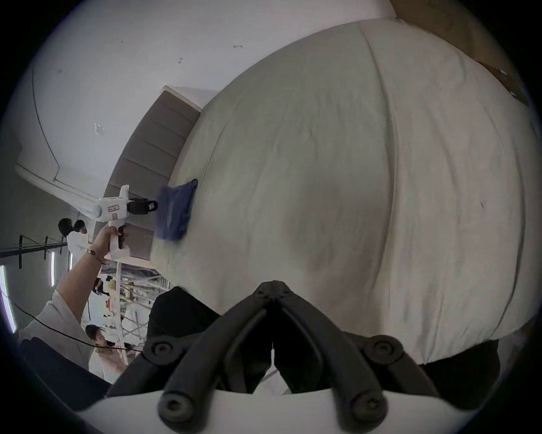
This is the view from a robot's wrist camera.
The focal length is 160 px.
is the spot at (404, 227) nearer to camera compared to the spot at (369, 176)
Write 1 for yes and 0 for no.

1

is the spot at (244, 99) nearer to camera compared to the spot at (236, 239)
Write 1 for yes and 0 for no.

0

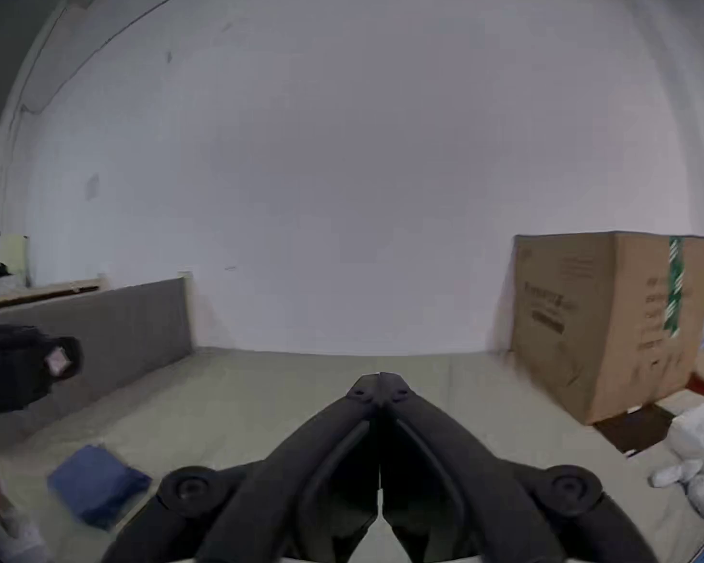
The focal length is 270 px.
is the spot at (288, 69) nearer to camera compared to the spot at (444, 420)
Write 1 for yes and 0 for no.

0

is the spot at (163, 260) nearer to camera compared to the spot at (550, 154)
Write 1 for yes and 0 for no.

0

